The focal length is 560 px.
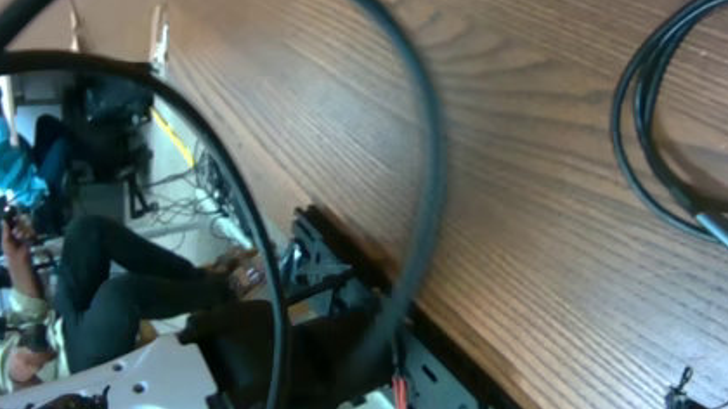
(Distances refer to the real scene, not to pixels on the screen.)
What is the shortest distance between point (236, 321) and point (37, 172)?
12.350 ft

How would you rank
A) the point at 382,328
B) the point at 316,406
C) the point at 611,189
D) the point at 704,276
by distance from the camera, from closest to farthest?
the point at 704,276 < the point at 611,189 < the point at 316,406 < the point at 382,328

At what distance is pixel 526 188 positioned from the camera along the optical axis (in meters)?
0.330

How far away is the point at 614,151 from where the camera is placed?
27.8cm

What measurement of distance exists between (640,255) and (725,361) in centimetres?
6.1

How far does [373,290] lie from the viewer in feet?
1.417

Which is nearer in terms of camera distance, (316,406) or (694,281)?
(694,281)

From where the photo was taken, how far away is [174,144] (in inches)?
137.91

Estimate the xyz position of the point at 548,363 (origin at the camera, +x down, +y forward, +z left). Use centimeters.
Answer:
(9.6, 33.4, -11.2)

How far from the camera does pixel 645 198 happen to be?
0.268 m

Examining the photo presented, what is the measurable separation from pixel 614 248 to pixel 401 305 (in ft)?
0.610

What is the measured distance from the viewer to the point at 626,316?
289 millimetres

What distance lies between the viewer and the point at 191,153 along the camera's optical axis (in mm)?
3303

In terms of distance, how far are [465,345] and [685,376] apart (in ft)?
0.497

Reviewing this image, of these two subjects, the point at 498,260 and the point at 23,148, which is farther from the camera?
the point at 23,148

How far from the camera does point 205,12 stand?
26.18 inches

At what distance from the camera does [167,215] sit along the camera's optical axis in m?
3.506

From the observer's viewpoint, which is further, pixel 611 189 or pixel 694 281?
pixel 611 189

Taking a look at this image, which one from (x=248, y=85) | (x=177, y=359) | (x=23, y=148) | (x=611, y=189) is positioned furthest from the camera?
(x=23, y=148)

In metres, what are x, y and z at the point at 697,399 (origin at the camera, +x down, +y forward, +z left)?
(0.095, 0.264, -0.163)

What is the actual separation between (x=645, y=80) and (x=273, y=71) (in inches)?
14.76

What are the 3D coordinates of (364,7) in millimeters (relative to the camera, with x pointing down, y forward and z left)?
(-141, 406, -1)

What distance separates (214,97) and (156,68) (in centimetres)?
19.2
